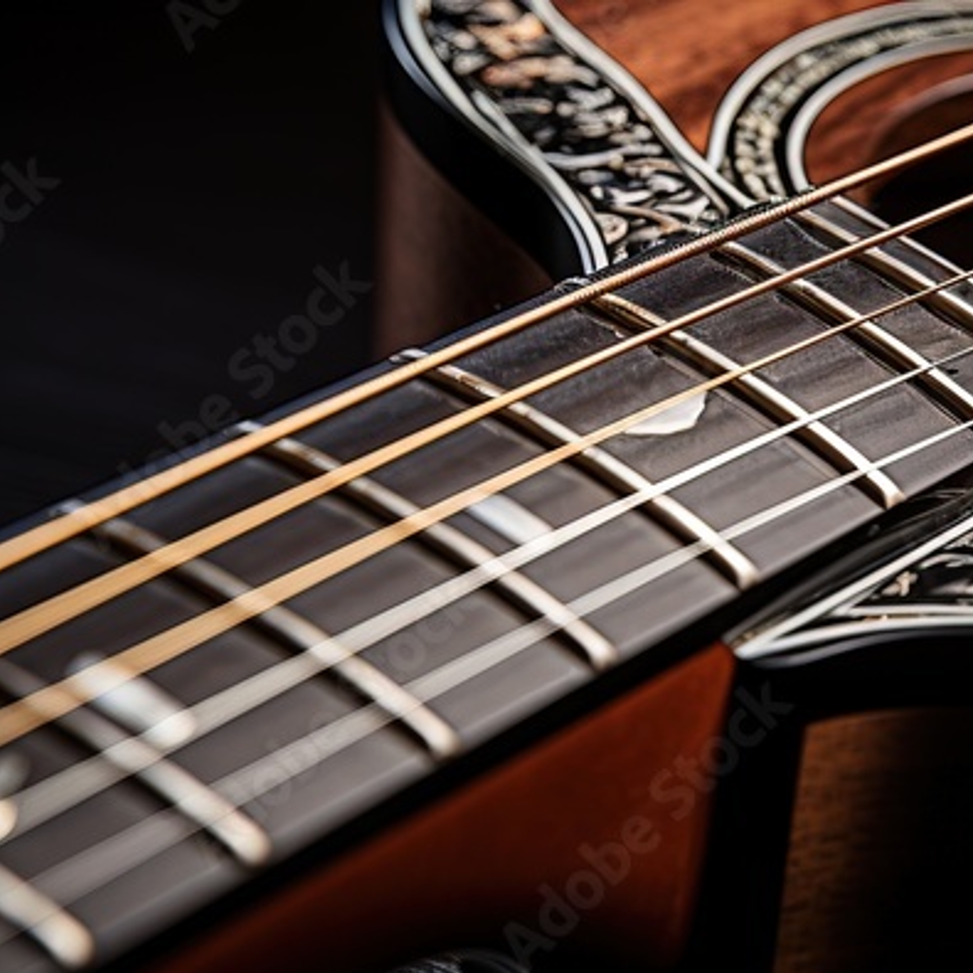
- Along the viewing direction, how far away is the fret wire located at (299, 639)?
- 0.417 m
